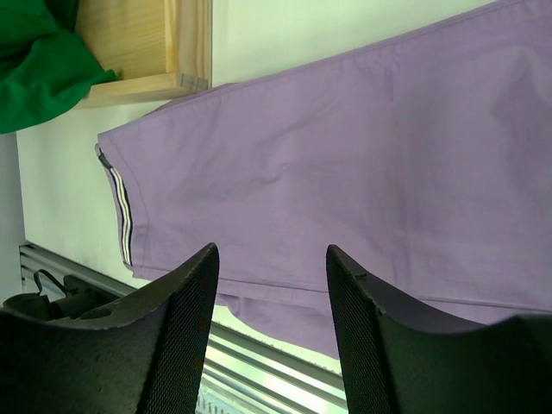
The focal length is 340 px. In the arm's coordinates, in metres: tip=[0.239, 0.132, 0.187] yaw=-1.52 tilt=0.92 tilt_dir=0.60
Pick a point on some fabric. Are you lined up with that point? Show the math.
Fabric: at (345, 155)
Where the gripper would land if lowered vertically: (377, 210)
Offset right in the image ≈ -0.028 m
Offset up in the image ≈ 0.043 m
Image right, in the arm's axes = (cos(yaw), sin(yaw)) = (cos(-1.52), sin(-1.52)) = (0.051, -0.999)
Image up, in the arm's axes = (-sin(yaw), cos(yaw)) = (0.999, 0.051)
Move = offset right × image right + offset up × image up = -0.028 × (0.051, -0.999) + 0.043 × (0.999, 0.051) = (0.042, 0.030) m
Goal = tip + move = (0.239, 0.132) + (0.042, 0.030) = (0.281, 0.162) m
Distance to move = √(0.042² + 0.030²) = 0.052 m
Lined up (within 0.02 m)? 0.052 ≥ 0.02, so no
